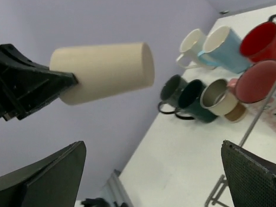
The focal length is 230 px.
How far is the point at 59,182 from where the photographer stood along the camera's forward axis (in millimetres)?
110

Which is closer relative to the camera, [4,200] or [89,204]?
[4,200]

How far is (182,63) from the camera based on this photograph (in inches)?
28.48

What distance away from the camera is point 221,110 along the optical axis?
0.49m

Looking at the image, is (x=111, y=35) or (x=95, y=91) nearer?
(x=95, y=91)

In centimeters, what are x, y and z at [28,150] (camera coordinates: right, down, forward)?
(-36.4, 15.6, 78.7)

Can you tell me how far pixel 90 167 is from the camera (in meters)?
0.86

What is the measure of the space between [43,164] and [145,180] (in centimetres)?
63.6

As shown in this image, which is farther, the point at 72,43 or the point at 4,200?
the point at 72,43

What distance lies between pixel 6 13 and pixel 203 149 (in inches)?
26.38

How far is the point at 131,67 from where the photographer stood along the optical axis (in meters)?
0.31

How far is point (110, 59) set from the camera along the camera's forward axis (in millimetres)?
312

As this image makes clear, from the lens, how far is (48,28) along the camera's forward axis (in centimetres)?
74.1

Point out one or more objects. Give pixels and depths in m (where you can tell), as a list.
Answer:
- red mug [265,41]
- small tan cup [220,99]
- white mug [192,45]: 0.677 m
- light blue mug [226,47]: 0.537 m

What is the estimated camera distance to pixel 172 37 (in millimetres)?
865

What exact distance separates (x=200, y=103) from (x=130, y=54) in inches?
10.80

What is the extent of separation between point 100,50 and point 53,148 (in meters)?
0.59

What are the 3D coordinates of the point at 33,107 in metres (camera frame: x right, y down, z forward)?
(-0.135, 0.005, 0.312)
